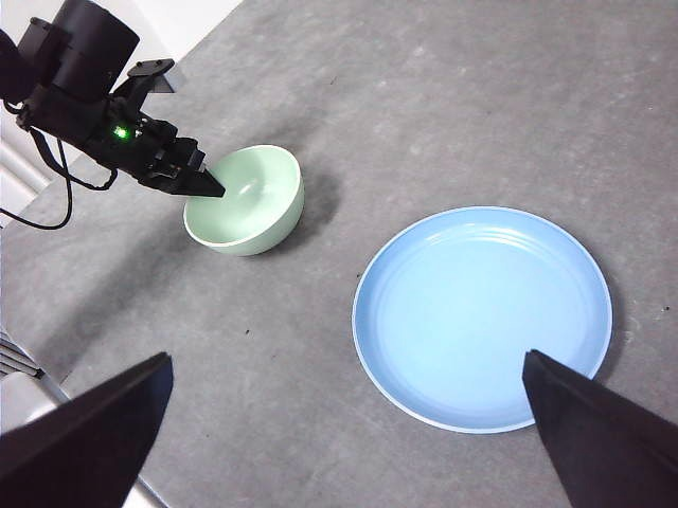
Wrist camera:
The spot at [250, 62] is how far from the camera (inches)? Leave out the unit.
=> 30.5
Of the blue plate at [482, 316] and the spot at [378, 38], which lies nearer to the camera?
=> blue plate at [482, 316]
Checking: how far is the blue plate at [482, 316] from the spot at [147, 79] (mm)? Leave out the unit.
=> 370
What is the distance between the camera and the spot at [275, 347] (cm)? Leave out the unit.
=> 45.2
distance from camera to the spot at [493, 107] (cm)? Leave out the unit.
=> 54.5
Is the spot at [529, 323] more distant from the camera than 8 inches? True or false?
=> True
